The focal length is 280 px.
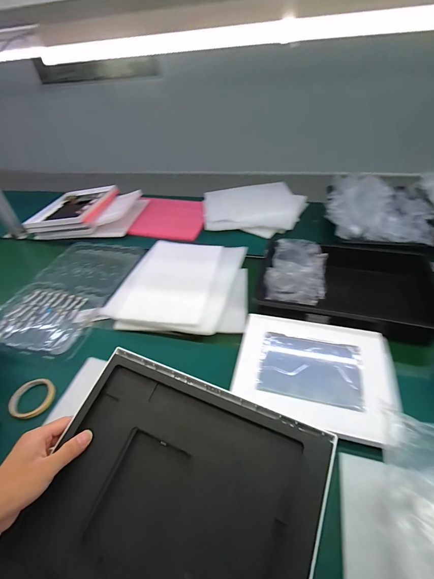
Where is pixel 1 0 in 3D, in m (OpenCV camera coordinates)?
(-0.199, -0.267, 0.262)

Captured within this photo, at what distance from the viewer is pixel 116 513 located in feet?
0.973

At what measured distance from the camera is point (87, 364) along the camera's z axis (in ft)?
2.241

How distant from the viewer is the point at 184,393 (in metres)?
0.368

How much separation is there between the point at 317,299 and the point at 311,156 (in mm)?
1566

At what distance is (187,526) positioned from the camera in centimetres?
28.7

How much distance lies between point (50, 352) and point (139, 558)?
56.3cm

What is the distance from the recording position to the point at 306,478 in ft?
0.965

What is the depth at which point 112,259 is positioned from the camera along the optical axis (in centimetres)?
101.9

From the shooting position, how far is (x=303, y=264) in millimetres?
785

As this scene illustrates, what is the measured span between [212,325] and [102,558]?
476 millimetres

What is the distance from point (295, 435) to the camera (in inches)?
12.54

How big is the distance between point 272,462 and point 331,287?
0.609 metres

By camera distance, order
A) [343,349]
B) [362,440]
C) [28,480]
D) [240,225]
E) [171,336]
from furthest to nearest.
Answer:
1. [240,225]
2. [171,336]
3. [343,349]
4. [362,440]
5. [28,480]

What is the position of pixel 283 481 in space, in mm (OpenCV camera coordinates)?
(70, 202, 298)

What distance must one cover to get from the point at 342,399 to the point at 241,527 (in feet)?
1.114

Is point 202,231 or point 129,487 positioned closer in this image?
point 129,487

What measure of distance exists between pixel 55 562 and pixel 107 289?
66.0 cm

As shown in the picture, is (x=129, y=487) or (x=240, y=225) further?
(x=240, y=225)

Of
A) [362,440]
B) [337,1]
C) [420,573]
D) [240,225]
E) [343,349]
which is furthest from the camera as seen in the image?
[240,225]

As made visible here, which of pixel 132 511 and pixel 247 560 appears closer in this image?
pixel 247 560

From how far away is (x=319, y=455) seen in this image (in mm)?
302

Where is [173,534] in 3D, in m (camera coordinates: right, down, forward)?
(-0.044, 0.246, 0.284)
